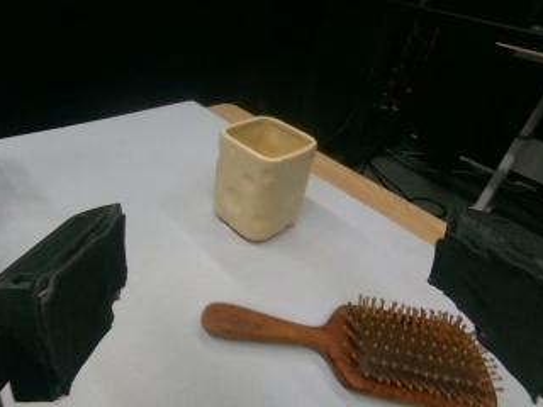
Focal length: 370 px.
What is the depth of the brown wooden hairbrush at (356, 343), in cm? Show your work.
Real size ≈ 24.1 cm
Edges: (204, 311), (493, 372)
Size in pixels = √((493 − 204)² + (372 − 311)²) = 295 px
Depth = focal length × real size ÷ size in pixels = 370 × 24.1 ÷ 295 = 30.2 cm
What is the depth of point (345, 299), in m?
0.363
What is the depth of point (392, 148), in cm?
208.1
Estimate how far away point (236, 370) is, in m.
0.293
